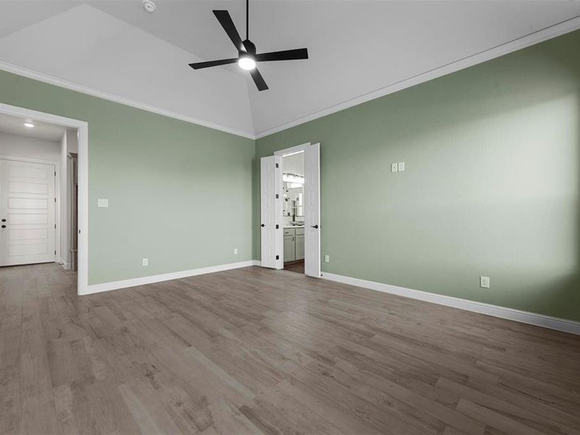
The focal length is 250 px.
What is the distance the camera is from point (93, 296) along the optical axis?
3409mm

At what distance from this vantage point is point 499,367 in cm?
185

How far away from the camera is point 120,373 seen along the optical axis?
174cm

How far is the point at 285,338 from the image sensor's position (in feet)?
7.42

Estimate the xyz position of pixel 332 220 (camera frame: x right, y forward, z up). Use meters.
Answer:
(0.73, 4.36, -0.06)

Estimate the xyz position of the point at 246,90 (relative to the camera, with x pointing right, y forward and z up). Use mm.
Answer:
(-865, 4894, 2491)

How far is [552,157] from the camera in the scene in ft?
8.24

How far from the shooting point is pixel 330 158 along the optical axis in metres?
4.39

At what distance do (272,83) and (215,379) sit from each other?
176 inches

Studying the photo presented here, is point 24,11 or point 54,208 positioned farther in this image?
point 54,208

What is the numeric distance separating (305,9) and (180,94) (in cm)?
241

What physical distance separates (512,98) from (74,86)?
215 inches

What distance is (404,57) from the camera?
3215 millimetres

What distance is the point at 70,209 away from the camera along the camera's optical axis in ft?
18.7

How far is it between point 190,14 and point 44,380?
4.05 meters

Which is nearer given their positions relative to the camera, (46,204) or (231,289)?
(231,289)

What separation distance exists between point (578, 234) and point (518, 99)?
145cm

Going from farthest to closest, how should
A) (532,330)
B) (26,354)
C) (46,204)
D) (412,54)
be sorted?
(46,204) → (412,54) → (532,330) → (26,354)

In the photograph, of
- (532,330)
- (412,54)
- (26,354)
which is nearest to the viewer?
(26,354)

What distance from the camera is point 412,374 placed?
1.76m

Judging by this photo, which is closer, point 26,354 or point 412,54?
point 26,354

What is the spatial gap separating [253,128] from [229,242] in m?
2.59

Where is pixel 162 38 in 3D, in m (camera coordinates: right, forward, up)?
(-1.83, 3.55, 2.55)
